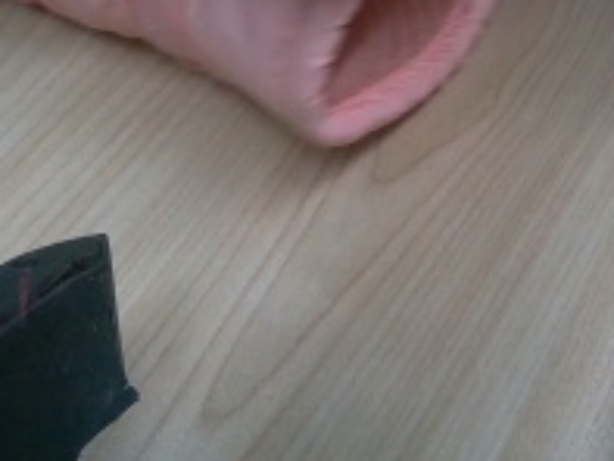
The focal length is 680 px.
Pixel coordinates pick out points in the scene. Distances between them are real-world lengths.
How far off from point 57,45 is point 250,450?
0.127m

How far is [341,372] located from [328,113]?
0.055m

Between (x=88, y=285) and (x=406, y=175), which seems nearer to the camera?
(x=88, y=285)

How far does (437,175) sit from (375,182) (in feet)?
0.044

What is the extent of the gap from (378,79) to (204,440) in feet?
0.277

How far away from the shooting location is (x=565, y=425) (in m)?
0.109

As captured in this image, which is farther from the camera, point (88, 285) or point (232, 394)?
point (232, 394)

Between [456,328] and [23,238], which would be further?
[23,238]

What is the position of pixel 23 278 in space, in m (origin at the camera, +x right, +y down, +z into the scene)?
(-0.031, 0.005, 0.079)

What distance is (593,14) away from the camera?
16.2 cm

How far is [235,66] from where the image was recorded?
0.148 meters

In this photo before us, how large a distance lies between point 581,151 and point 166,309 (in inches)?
3.62

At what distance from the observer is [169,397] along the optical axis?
12.6 centimetres

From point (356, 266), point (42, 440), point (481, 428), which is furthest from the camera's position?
point (356, 266)

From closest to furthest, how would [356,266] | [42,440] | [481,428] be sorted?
[42,440] → [481,428] → [356,266]

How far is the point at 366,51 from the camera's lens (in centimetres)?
15.6

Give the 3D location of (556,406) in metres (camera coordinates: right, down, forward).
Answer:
(0.043, 0.030, 0.111)

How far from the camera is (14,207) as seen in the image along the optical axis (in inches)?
6.27

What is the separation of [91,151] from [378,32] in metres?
0.073

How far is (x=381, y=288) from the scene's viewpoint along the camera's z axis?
13.0cm

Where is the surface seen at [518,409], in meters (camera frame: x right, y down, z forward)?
(0.036, 0.031, 0.112)

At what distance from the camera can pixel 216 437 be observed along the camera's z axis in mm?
120

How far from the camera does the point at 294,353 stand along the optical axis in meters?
0.126
